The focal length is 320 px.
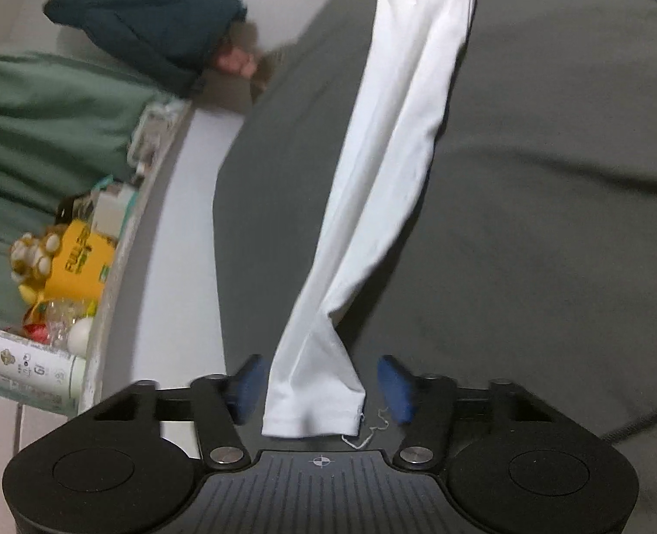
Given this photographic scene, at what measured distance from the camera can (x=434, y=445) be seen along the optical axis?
6.1 cm

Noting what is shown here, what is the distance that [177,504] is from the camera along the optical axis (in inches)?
1.77

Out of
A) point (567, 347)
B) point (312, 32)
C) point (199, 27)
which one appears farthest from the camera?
point (199, 27)

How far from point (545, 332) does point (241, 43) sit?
66.95 inches

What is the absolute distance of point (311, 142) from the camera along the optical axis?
0.397 meters

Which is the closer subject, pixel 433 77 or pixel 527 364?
pixel 527 364

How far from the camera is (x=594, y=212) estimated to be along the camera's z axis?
0.119 metres

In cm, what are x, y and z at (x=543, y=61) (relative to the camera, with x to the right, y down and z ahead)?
(14.3, -13.6, 15.1)

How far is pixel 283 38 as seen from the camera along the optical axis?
134.4 centimetres

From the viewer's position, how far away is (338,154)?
13.08 inches

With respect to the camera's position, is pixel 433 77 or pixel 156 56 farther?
pixel 156 56

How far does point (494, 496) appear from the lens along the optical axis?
0.047 meters

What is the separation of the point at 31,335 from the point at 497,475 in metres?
1.035

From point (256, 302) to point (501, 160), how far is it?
31.4 centimetres

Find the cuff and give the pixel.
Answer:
(313, 416)

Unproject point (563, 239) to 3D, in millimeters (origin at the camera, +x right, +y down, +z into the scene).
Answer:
(115, -14, 132)

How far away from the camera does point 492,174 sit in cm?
17.6

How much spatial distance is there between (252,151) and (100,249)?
54.8cm
